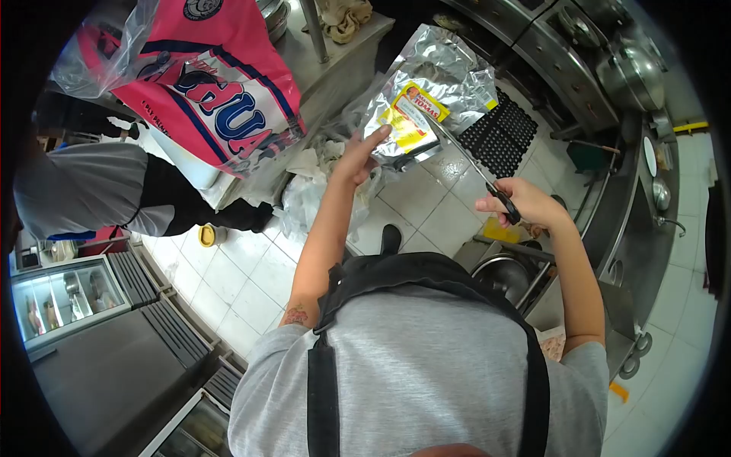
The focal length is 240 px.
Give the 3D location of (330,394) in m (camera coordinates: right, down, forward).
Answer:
(-0.030, 0.129, 0.162)

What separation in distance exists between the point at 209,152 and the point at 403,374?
347 millimetres

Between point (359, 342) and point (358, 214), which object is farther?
point (358, 214)

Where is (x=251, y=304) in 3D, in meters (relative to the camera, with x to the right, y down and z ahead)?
(-0.765, 0.433, 1.368)

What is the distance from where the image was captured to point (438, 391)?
0.150m

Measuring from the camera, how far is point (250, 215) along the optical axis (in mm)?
1160

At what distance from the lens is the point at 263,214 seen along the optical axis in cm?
126.0

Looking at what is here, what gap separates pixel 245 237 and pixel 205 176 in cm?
99.4

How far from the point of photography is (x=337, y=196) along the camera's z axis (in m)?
0.400

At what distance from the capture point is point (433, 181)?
51.11 inches

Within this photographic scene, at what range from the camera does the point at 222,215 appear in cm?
88.9

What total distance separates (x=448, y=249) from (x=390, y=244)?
33.4cm

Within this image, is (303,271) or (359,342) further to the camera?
(303,271)

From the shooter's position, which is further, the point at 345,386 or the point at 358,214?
the point at 358,214

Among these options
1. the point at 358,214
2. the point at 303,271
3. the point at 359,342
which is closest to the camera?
the point at 359,342

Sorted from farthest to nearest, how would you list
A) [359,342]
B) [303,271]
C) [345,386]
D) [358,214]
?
[358,214], [303,271], [359,342], [345,386]

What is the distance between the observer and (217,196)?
484 mm

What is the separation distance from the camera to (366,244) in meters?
1.299

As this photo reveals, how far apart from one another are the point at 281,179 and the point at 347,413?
32.20 inches

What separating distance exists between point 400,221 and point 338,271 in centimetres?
107.1

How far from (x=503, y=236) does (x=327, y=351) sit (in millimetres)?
1291

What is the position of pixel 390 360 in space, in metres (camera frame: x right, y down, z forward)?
(0.019, 0.104, 0.180)

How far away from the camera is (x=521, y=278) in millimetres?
830
